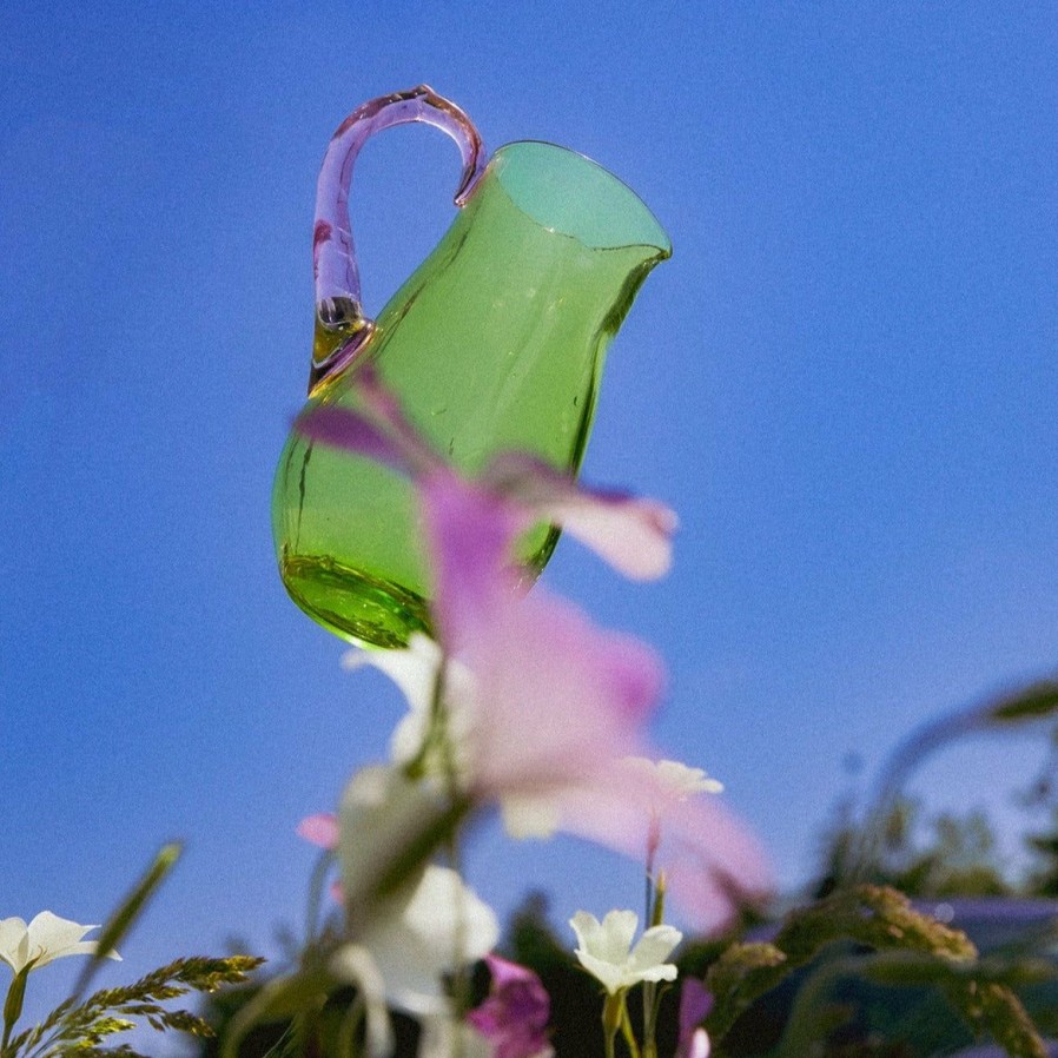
the point at x=537, y=384 distance from lens:
768 millimeters.
which nearer the jug's curved lip at x=579, y=197 or the point at x=508, y=755:
The point at x=508, y=755.
farther one between the glass jug at x=456, y=355 and the point at x=654, y=555:
The glass jug at x=456, y=355.
the pink glass handle at x=335, y=215 camera range:
864 millimeters.
the point at x=527, y=675 range from camera:
299 millimeters.
direct distance the pink glass handle at x=335, y=215–the glass jug at x=456, y=355:
132 millimeters.
straight-line distance the jug's curved lip at x=579, y=197 to the point at x=527, y=675:
528 millimeters.
